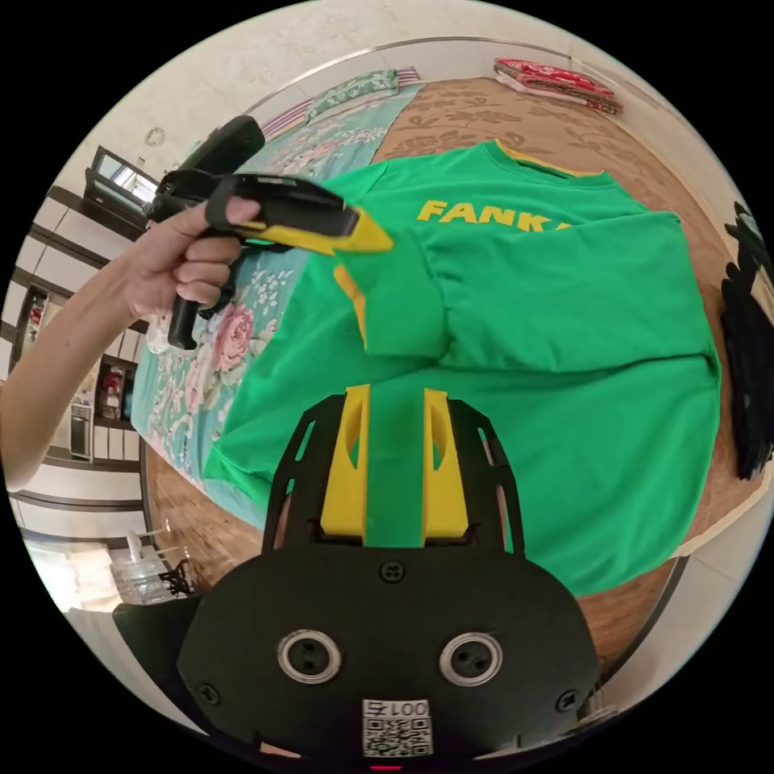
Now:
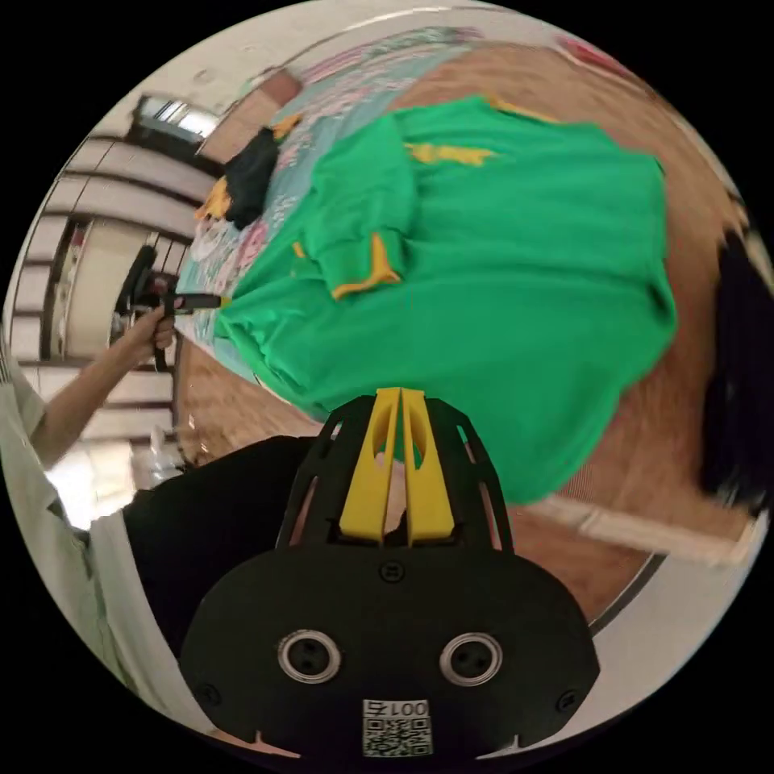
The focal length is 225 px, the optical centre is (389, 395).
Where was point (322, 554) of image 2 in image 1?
on the gripper
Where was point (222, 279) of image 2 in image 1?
[196, 385]
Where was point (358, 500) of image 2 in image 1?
moved
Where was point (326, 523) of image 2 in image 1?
on the gripper
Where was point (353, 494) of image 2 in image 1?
moved
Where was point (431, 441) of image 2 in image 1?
moved
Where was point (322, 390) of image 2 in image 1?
hidden
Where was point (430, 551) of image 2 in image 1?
on the gripper
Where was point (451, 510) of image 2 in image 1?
on the gripper
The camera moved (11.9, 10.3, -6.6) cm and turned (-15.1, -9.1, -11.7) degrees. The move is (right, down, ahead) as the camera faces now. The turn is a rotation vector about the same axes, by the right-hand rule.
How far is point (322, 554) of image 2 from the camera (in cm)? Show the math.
Match in image 1: it moves with the camera, so can't triangulate
Depth by eye ≈ 4.7 cm
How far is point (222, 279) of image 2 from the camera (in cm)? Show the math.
Match in image 1: (196, 385)
Lens distortion: too large to triangulate
Depth by eye ≈ 41.0 cm
